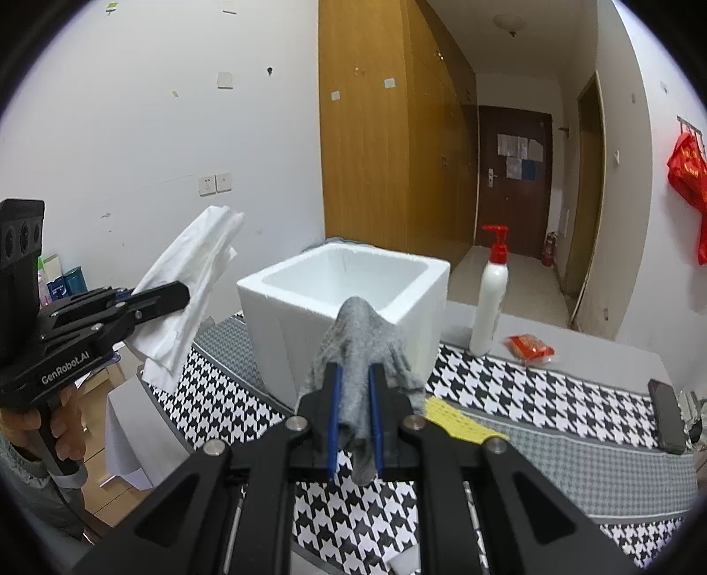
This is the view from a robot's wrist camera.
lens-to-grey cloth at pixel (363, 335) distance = 4.7in
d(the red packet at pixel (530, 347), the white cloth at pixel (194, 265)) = 17.1in
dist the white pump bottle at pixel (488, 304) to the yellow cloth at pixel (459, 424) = 6.7in
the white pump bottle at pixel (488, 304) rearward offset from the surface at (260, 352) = 2.3in
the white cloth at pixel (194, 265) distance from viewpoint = 5.9in
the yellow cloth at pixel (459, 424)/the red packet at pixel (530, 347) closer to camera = the yellow cloth
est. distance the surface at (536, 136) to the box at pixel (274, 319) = 150.8in
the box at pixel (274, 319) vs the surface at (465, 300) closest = the box at pixel (274, 319)
